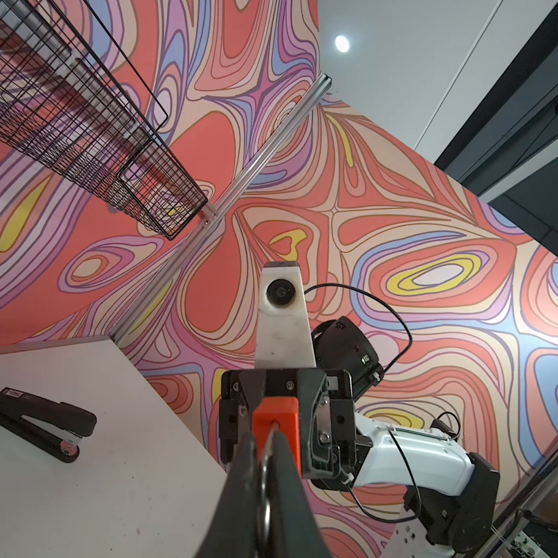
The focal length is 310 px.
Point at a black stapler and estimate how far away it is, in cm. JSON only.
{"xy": [55, 425], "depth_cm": 49.4}
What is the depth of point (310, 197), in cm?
90.2
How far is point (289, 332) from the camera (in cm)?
24.5
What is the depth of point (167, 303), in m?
0.943
